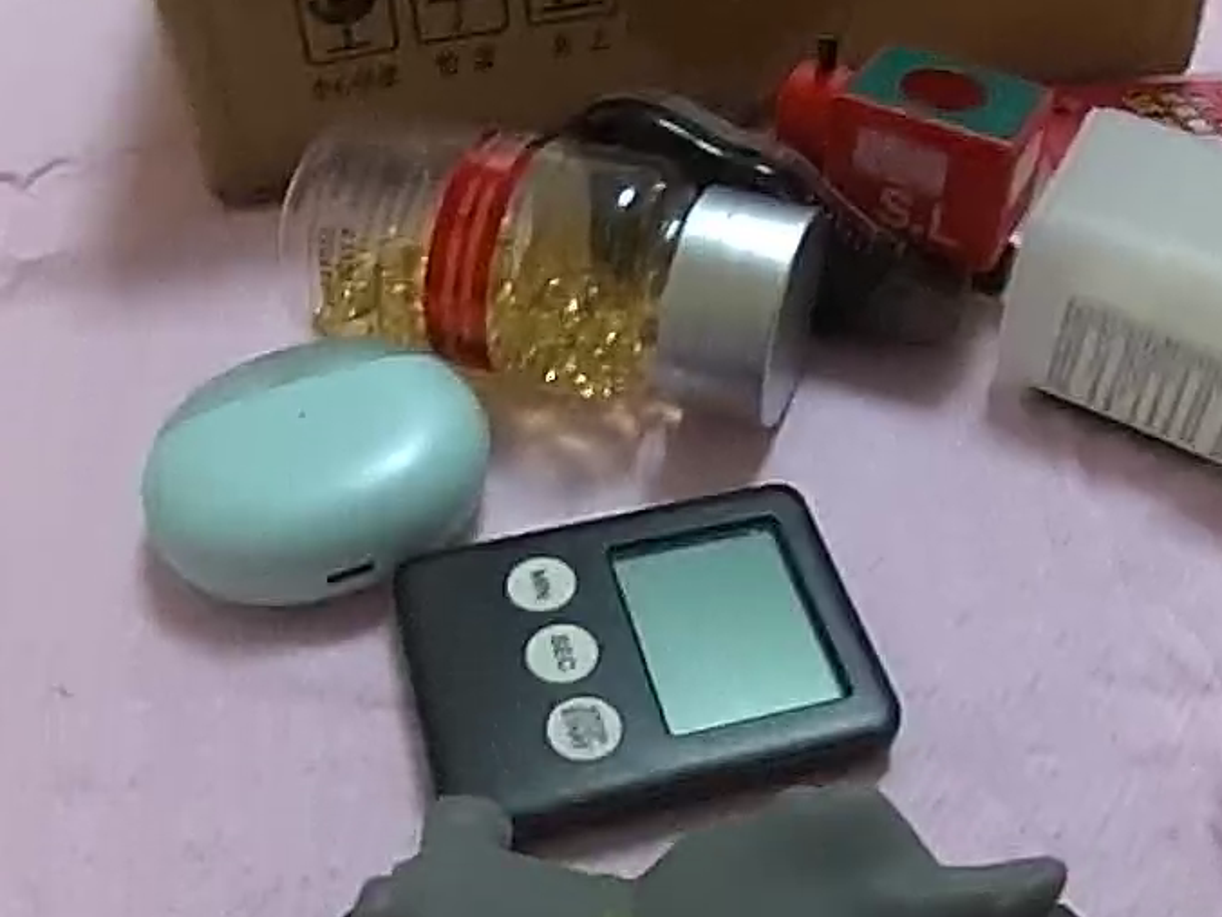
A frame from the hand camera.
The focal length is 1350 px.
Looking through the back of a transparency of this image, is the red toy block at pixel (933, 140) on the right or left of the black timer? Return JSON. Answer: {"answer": "left"}
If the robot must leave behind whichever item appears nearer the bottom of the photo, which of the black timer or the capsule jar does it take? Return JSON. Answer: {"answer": "the capsule jar"}
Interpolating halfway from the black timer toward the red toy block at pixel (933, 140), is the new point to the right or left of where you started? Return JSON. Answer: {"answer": "right"}
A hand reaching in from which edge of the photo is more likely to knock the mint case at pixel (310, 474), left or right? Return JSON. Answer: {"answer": "left"}
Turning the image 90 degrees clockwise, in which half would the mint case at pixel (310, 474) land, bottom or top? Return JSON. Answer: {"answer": "top"}
